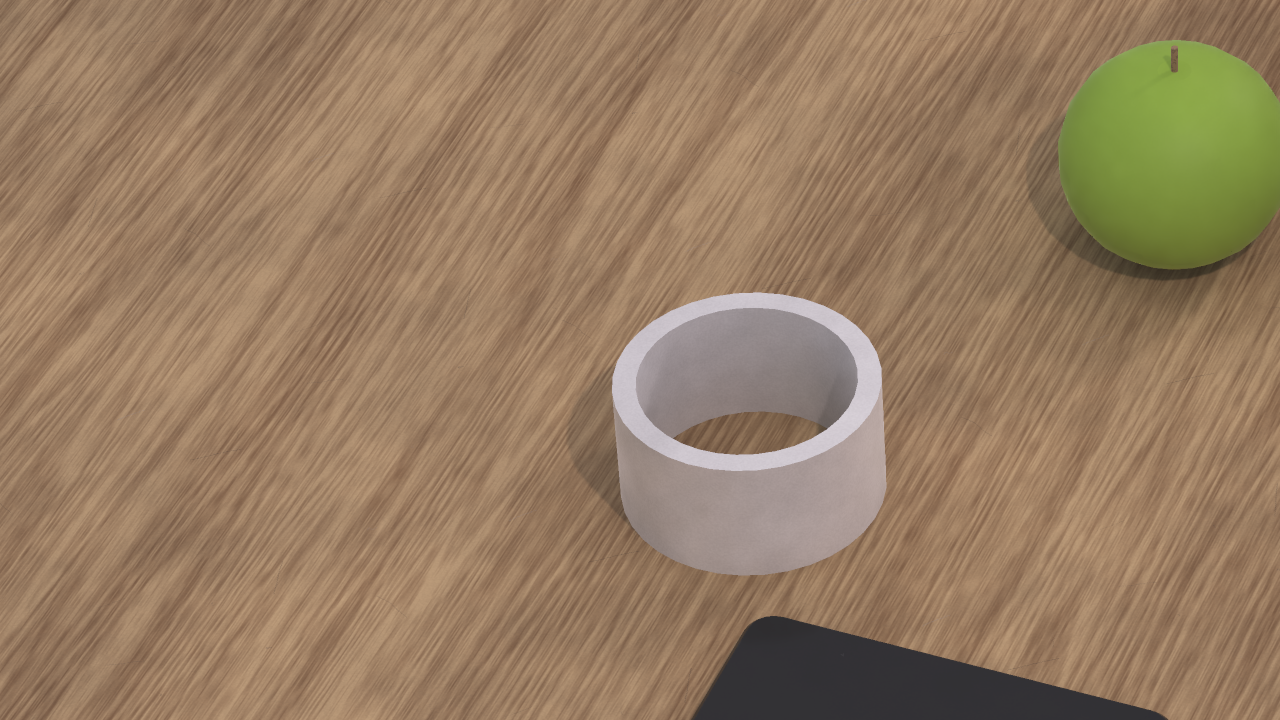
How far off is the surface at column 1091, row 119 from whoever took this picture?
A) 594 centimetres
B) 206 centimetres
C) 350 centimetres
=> B
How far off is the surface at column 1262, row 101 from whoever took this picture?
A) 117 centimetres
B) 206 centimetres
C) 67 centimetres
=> B
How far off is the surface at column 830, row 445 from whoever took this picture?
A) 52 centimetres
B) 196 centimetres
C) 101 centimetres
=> B
